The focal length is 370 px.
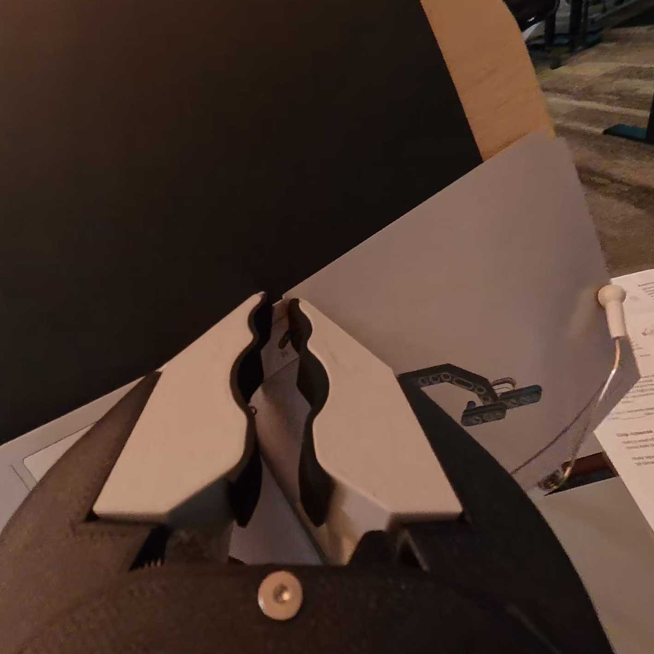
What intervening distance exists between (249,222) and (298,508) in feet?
0.369

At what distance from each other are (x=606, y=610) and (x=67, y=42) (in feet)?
1.327

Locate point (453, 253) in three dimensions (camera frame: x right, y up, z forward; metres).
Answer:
(0.049, 0.029, 0.156)

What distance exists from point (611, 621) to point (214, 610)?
12.07 inches

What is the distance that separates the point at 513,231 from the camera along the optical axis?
16.3cm

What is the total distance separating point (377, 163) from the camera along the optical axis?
14.7 cm

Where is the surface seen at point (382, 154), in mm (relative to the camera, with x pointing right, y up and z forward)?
(20, 65, 147)

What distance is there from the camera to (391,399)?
90 mm

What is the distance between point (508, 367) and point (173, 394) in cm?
13.8

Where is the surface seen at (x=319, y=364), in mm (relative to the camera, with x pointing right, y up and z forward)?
(-3, -11, 101)

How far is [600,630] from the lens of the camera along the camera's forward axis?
0.053 metres

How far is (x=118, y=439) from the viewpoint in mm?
72

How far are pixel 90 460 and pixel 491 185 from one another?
0.166 metres

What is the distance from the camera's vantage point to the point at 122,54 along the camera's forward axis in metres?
0.130

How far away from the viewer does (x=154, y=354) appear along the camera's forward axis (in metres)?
0.137

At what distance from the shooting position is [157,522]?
2.30 inches

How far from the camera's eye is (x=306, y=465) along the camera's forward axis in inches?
2.98
